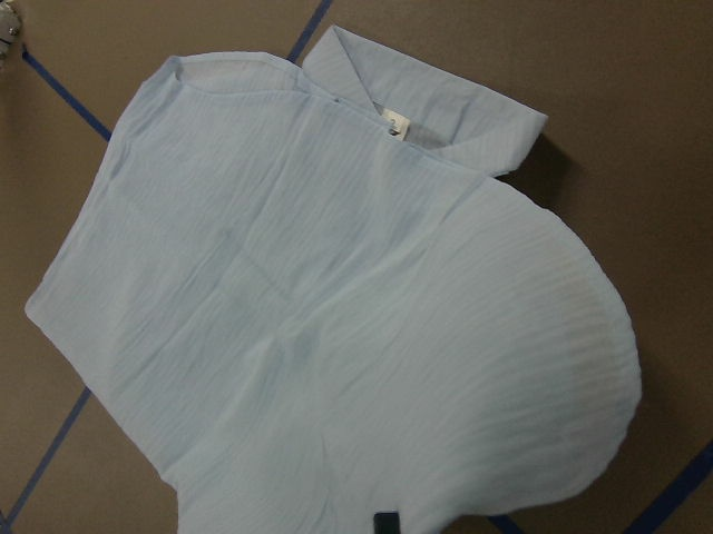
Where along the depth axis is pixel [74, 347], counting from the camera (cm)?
approximately 50.5 cm
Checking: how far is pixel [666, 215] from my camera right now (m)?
approximately 0.295 m
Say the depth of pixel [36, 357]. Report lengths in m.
approximately 0.537 m
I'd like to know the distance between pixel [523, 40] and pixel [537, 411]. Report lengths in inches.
approximately 9.6 in
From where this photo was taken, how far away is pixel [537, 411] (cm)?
approximately 22.8 cm
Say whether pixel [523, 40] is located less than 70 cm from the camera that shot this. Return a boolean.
true
